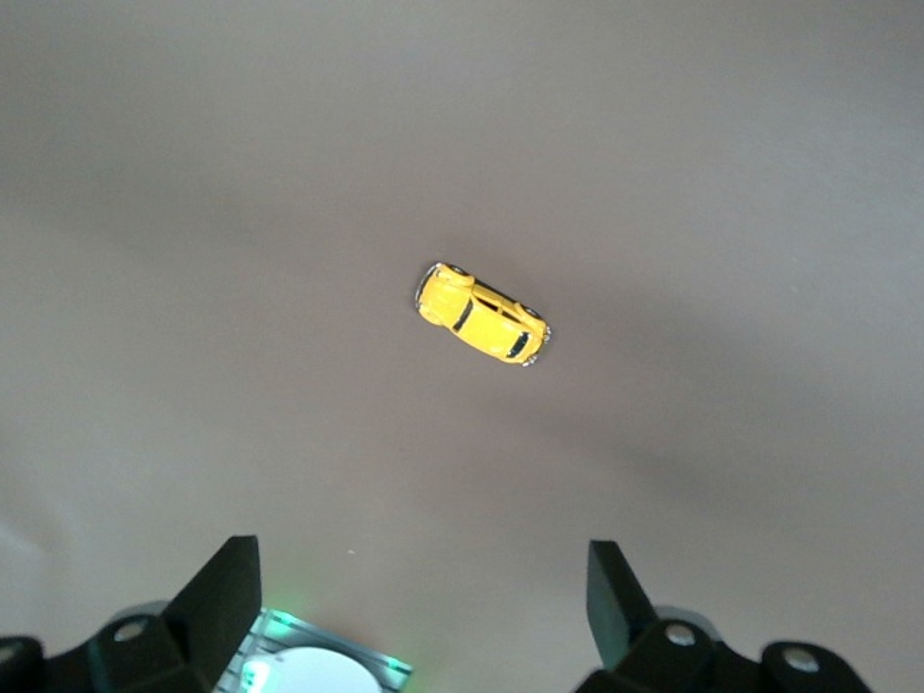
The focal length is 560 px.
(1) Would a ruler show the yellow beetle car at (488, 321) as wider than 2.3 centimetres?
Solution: Yes.
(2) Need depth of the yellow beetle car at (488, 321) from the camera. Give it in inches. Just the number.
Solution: 16.9
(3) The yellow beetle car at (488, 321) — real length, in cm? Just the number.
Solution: 10.9
